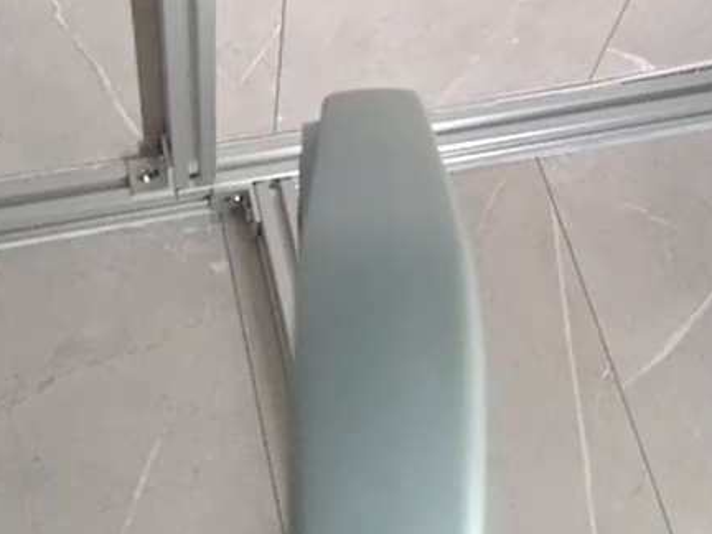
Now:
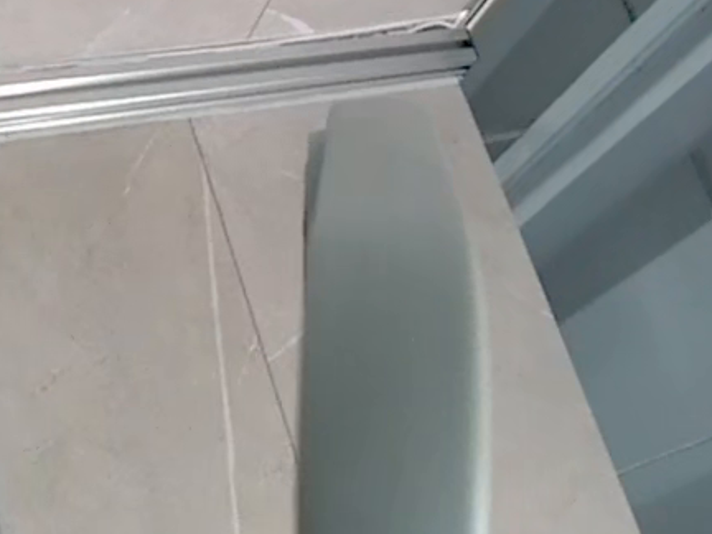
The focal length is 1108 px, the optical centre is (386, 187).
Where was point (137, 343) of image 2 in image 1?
[495, 367]
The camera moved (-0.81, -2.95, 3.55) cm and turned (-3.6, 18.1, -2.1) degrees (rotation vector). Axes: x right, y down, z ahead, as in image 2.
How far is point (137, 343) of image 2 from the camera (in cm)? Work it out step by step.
Match in image 1: (495, 367)
Lens distortion: small, but non-square pixels can throw off triangulation
Estimated depth ≈ 73.9 cm
